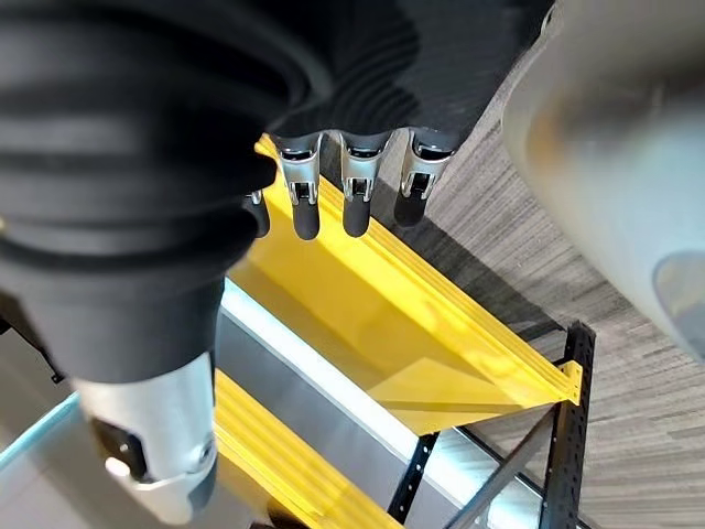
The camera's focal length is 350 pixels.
[INFO] direct distance the spot at <404, 214>–the spot at <644, 28> (millimeters): 99
[INFO] the spot at <642, 173> camera range (millimeters): 103
[INFO] the spot at <642, 105> depth value (millimeters): 101
[INFO] 3D dist the spot at <642, 105> to the spot at <483, 83> (millimeters): 60
[INFO] farther target (the spot at <404, 214>, the spot at <644, 28>): spot at <404, 214>
